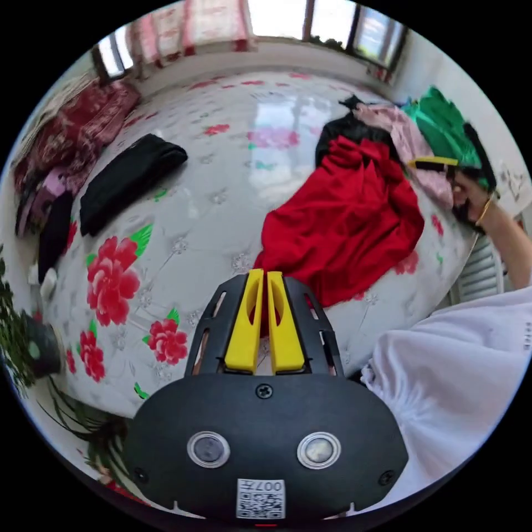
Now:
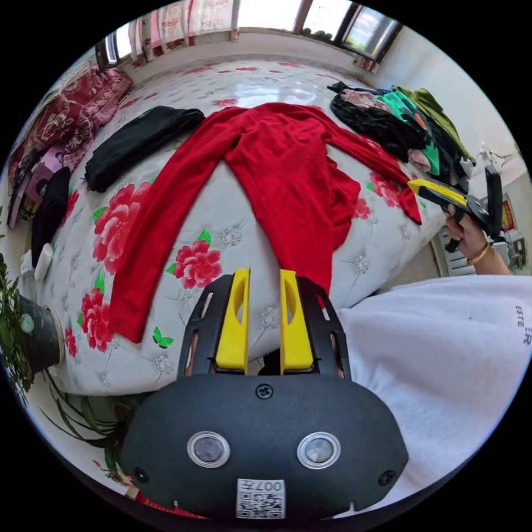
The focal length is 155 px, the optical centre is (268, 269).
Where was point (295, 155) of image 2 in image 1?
[283, 212]
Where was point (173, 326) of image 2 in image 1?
[150, 386]
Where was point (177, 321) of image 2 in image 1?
[152, 384]
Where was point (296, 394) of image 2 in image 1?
on the gripper
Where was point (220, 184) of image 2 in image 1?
[191, 253]
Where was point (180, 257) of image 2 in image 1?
[153, 331]
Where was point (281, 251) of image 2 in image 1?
hidden
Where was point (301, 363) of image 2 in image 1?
on the gripper
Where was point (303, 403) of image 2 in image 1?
on the gripper
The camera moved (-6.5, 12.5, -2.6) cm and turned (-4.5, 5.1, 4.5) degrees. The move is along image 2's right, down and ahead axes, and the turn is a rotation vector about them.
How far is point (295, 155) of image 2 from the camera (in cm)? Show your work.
Same point in image 1: (283, 212)
Lens distortion: too large to triangulate
Depth by eye ≈ 28.2 cm
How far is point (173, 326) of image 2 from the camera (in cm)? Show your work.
Same point in image 1: (150, 386)
Lens distortion: too large to triangulate
Depth by eye ≈ 20.2 cm
